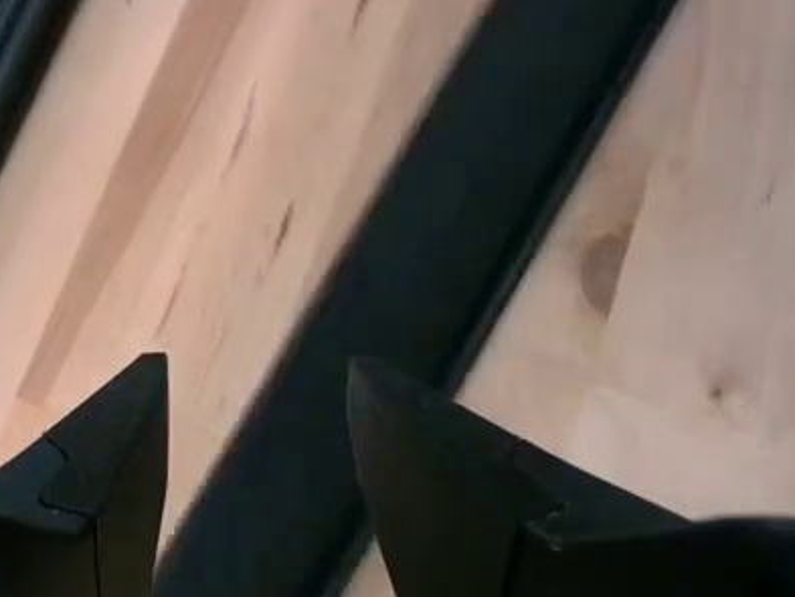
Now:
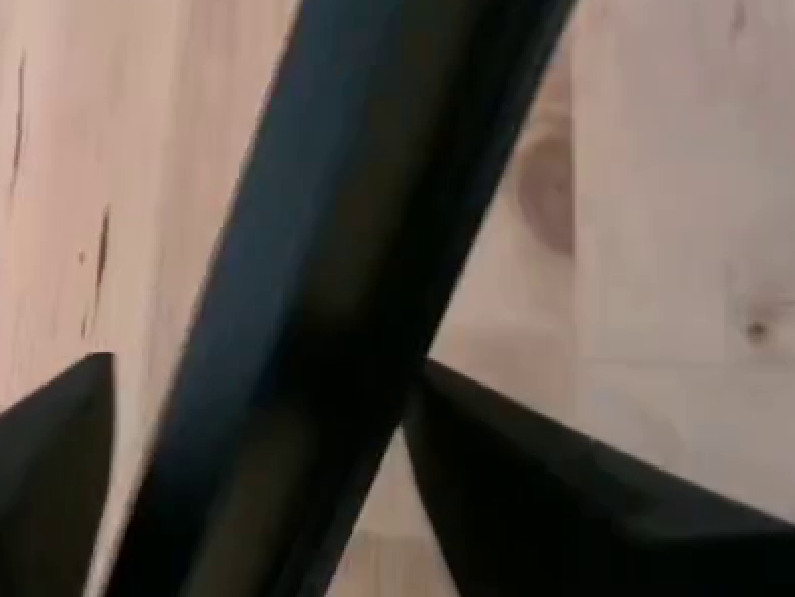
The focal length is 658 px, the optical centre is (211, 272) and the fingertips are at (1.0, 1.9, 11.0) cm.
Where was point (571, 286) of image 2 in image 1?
[600, 336]
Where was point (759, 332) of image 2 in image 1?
[717, 396]
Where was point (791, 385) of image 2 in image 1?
[727, 435]
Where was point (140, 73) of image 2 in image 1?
[340, 114]
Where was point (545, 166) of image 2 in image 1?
[604, 253]
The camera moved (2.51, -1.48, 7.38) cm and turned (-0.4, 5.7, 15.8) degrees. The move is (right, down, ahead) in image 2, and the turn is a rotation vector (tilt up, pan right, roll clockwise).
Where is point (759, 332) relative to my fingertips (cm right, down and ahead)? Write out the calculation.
In image 1: (717, 396)
Lens distortion: small
Corrected for the turn = (717, 396) rotated by (0.4, -5.7, -15.8) degrees = (633, 259)
Parallax in x = 633 - 759 = -126 px
Pixels from centre = 633 - 211 = 422 px
Depth = (focal length * move right - pixels from centre * move ahead) / parallax = (658 * 2.51 - 422 * 7.38) / (-126) = (1651.58 - 3114.36) / (-126) = -1462.78 / (-126) = 11.6 cm
Right of the camera = (x - centre x) * depth / focal length = (759 - 211) * 11.6 / 658 = 9.7 cm
Down from the camera = (y - centre y) * depth / focal length = (332 - 272) * 11.6 / 658 = 1.1 cm
From the fingertips = (right, down, depth) - fingertips = (9.7, 1.1, 11.6) - (1.0, 1.9, 11.0) = (8.7, -0.8, 0.6) cm
Between the fingers? no
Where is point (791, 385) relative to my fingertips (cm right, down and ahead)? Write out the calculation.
In image 1: (727, 435)
Lens distortion: small
Corrected for the turn = (727, 435) rotated by (0.4, -5.7, -15.8) degrees = (651, 291)
Parallax in x = 651 - 791 = -140 px
Pixels from centre = 651 - 211 = 440 px
Depth = (focal length * move right - pixels from centre * move ahead) / parallax = (658 * 2.51 - 440 * 7.38) / (-140) = (1651.58 - 3247.2) / (-140) = -1595.62 / (-140) = 11.4 cm
Right of the camera ~ 10.2 cm
Down from the camera ~ 2.0 cm
From the fingertips = (right, down, depth) - fingertips = (10.2, 2.0, 11.4) - (1.0, 1.9, 11.0) = (9.2, 0.1, 0.4) cm
Between the fingers? no
